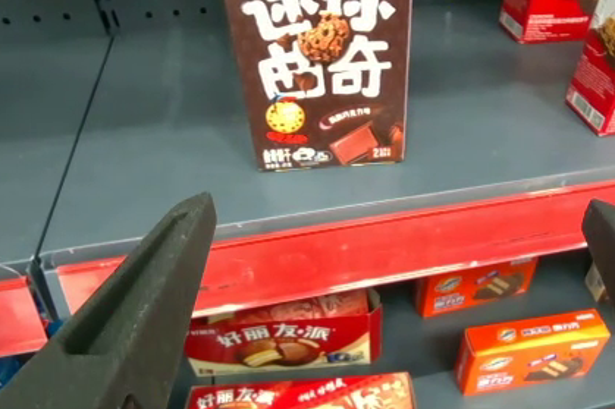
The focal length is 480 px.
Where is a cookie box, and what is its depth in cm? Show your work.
Location: (542, 349)
Edges: (456, 363), (606, 340)
Size in pixels = sqrt((606 - 456)^2 + (363 - 340)^2) = 152 px
Physical size ≈ 18.4 cm
Depth = focal length * physical size / size in pixels = 480 * 18.4 / 152 = 58.1 cm
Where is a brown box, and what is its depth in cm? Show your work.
Location: (320, 12)
Edges: (239, 66), (407, 66)
Size in pixels = 407 - 239 = 168 px
Physical size ≈ 8.7 cm
Depth = focal length * physical size / size in pixels = 480 * 8.7 / 168 = 24.9 cm
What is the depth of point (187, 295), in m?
0.101
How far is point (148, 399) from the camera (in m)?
0.082
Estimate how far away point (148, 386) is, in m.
0.082
